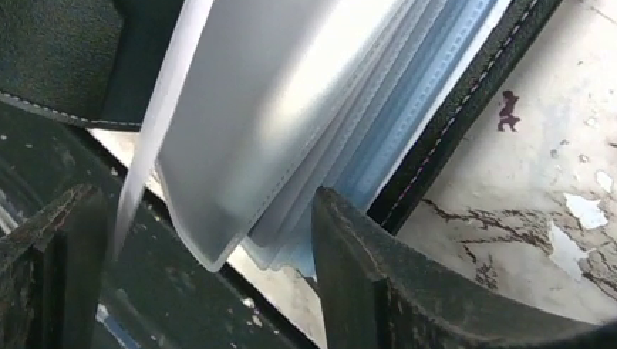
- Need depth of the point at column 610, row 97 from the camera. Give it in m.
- approximately 0.13 meters
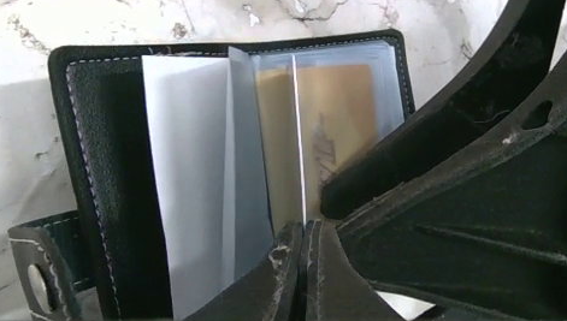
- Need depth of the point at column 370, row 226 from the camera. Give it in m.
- approximately 0.15 meters
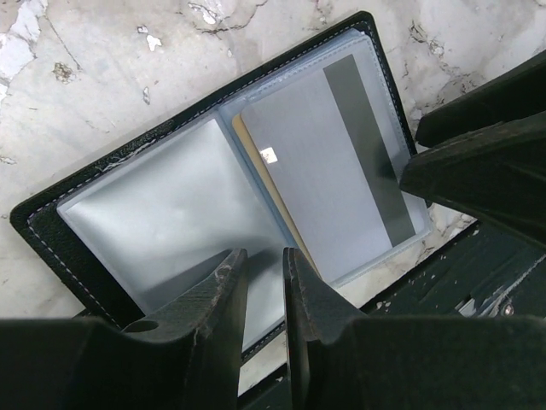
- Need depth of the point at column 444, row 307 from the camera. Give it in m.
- approximately 0.24 meters
